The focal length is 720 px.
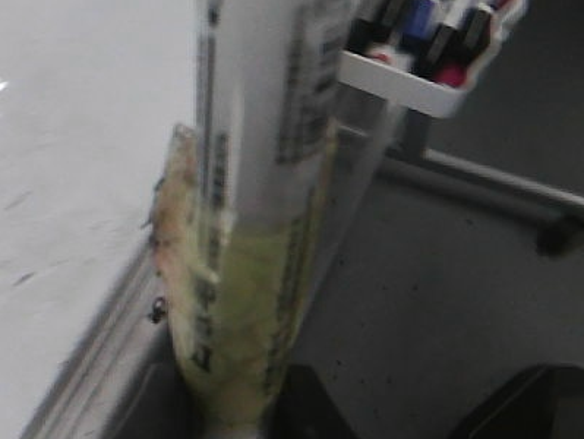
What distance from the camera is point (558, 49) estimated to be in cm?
133.8

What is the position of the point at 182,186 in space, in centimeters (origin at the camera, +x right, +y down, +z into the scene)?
(-1.5, -0.5, 10.0)

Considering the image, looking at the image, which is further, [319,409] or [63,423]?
[63,423]

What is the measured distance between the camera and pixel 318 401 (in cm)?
10.0

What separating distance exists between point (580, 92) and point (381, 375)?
2.064 ft

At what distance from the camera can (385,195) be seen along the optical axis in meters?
1.179

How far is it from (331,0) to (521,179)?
3.813 feet

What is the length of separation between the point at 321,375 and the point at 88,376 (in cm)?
87.0

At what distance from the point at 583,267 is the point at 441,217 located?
21.5 cm

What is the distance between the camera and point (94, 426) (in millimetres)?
183

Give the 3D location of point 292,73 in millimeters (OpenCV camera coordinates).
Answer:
(0, -14, 71)

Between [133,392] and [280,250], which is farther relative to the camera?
[133,392]

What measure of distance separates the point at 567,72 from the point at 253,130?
4.439 ft

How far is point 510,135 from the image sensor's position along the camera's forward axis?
1253 mm

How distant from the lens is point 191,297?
0.098 meters

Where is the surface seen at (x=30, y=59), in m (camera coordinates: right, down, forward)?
(-0.067, -0.041, 0.180)

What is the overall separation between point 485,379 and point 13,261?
3.094ft

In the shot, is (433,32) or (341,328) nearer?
(433,32)

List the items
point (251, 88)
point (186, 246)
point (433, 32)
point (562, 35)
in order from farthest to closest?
point (562, 35) → point (433, 32) → point (186, 246) → point (251, 88)

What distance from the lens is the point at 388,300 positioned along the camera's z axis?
1.087m

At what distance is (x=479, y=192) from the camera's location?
1181mm

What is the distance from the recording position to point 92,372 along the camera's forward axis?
18.5 centimetres

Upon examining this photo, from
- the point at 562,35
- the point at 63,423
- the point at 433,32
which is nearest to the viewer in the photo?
the point at 63,423
